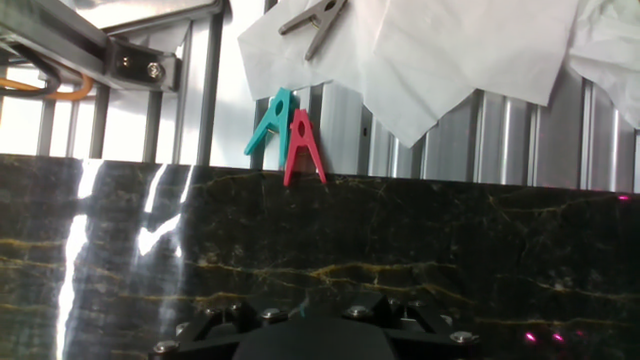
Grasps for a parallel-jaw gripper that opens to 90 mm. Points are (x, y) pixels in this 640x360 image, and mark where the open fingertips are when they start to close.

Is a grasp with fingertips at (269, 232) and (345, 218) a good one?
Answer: No

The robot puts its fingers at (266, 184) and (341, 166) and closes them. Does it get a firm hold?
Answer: Yes

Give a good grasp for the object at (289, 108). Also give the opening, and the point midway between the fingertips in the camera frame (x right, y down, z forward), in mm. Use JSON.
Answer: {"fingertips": [[224, 152], [338, 140]], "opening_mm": 84, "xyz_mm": [-30, -21, 333]}

